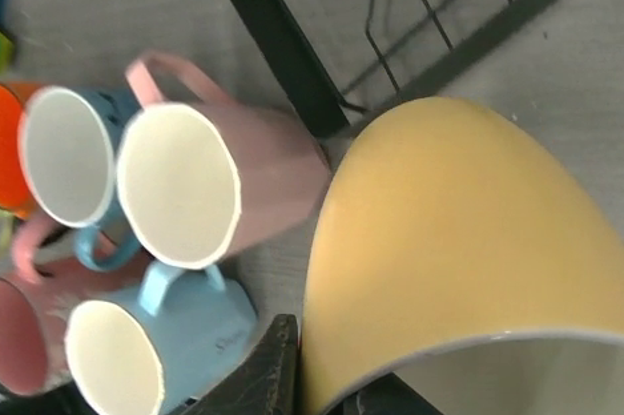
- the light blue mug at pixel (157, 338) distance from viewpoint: 13.2 inches
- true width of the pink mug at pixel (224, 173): 4.1 inches
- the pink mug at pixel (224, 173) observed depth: 11.6 inches
